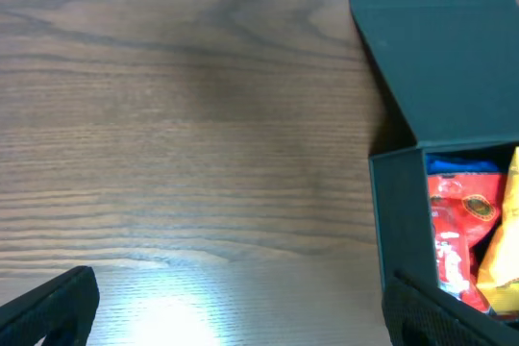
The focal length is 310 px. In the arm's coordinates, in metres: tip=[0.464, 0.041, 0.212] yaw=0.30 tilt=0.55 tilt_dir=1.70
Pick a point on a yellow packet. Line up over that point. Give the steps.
Yellow packet: pixel (509, 279)
Spot straight below the gripper: (213, 225)
Gap right in the picture ≈ 0.275 m
Gap up in the picture ≈ -0.045 m
Picture right, in the arm's axes = (cos(yaw), sin(yaw)) = (cos(0.30), sin(0.30)) = (0.955, 0.296)
Picture up, in the arm's axes = (-sin(yaw), cos(yaw)) = (-0.296, 0.955)
Move = gap right × picture right + gap up × picture up = 0.275 × (0.955, 0.296) + (-0.045) × (-0.296, 0.955) = (0.276, 0.038) m
Target = tip + move = (0.464, 0.041) + (0.276, 0.038) = (0.740, 0.079) m
Length of the move = √(0.276² + 0.038²) = 0.279 m
Lined up already (within 0.02 m)? 0.279 ≥ 0.02, so no
